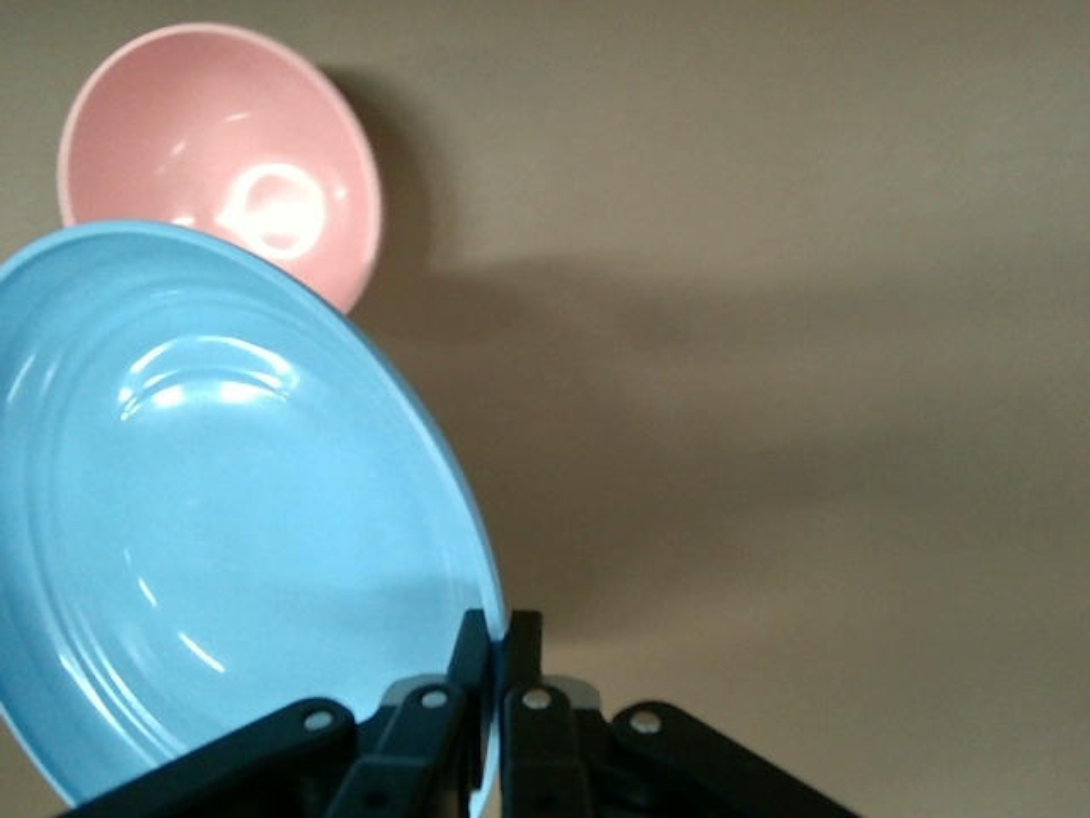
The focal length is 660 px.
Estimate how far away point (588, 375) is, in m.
0.33
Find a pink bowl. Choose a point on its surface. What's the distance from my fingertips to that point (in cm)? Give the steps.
Where the fingertips would meet: at (506, 651), depth ≈ 16.4 cm
Pink bowl: at (206, 128), depth ≈ 29.5 cm
Ahead = object depth − fingertip depth = 29.5 − 16.4 = 13.1 cm
Right of the fingertips ≈ -14.4 cm
Down from the fingertips ≈ -18.8 cm
Straight-line distance = √(ahead² + right² + down²) = √(13.1² + (-14.4)² + (-18.8)²) = 27.1 cm
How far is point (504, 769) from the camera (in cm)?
9.5
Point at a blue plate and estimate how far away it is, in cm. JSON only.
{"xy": [240, 527], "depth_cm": 17.6}
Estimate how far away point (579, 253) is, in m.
0.32
